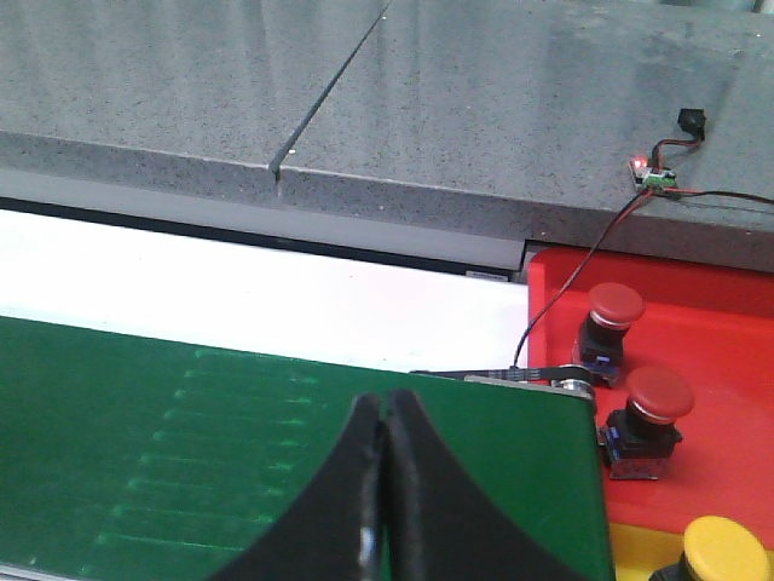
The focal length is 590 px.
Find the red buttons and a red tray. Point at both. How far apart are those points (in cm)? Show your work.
Red buttons: at (617, 317), depth ≈ 40.5 cm
Red tray: at (726, 328), depth ≈ 50.3 cm
Difference in the image plane ≈ 13.0 cm
Depth difference = 50.3 − 40.5 = 9.8 cm
Distance = √(difference in the image plane² + depth difference²) = √(13.0² + 9.8²) = 16.3 cm
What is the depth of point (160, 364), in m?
0.369
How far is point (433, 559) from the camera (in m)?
0.063
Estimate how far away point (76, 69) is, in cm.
65.1
